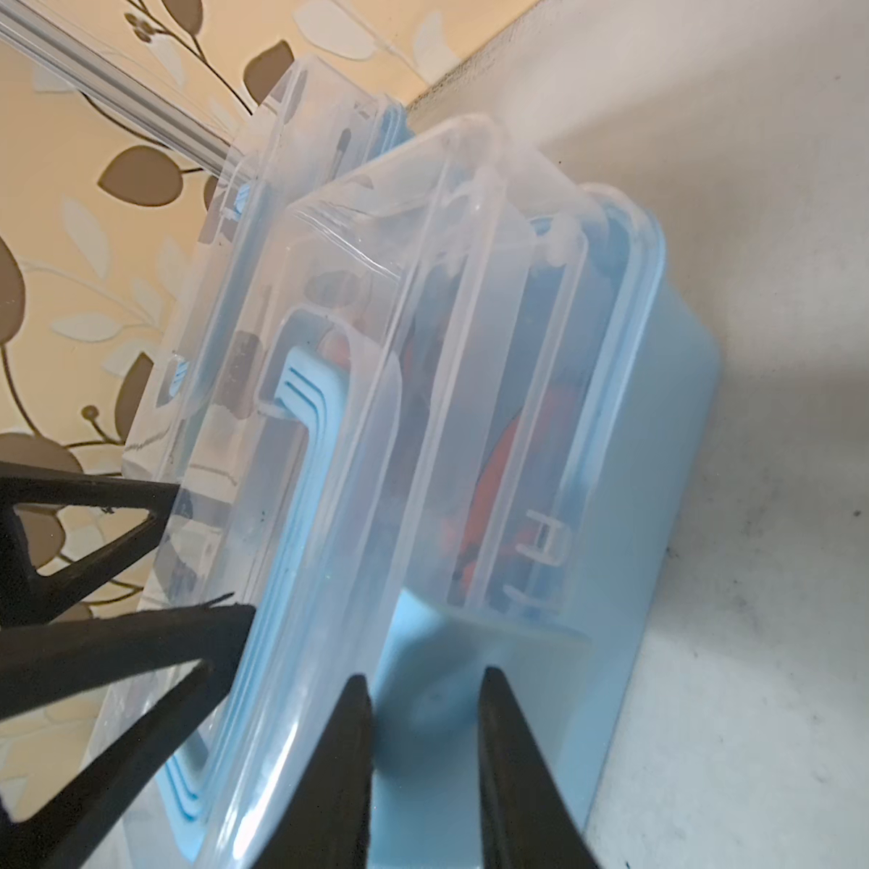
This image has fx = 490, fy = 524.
offset to the blue latch at 497,647, gripper frame (mm): right: 18 / up: 7 / forward: 7
